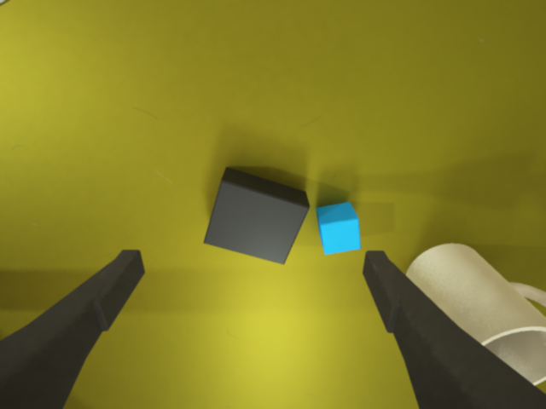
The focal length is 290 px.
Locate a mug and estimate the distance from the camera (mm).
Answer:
(485,306), 189 mm

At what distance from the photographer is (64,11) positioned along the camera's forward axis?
169 millimetres

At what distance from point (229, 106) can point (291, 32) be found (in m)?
0.058

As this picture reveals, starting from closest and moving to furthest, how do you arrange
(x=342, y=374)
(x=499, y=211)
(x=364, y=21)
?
(x=364, y=21) → (x=499, y=211) → (x=342, y=374)

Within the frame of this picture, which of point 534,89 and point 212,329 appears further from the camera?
point 212,329

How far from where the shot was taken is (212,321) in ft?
0.934

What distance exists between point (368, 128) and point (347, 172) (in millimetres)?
34

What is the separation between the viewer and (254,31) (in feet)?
0.575

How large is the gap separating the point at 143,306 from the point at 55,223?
0.104 meters

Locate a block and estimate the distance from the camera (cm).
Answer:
(256, 216), 20.1 cm

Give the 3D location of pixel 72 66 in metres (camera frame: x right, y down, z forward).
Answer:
(-0.125, -0.086, 0.183)

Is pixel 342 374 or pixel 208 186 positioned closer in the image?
pixel 208 186

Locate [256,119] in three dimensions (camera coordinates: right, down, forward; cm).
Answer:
(-1.1, -5.8, 19.8)

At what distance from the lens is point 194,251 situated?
0.811ft

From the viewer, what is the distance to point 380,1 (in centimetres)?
16.9

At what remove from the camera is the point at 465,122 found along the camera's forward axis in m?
0.201

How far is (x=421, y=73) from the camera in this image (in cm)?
18.7

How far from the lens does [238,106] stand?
195 millimetres

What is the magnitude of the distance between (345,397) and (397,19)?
0.378m
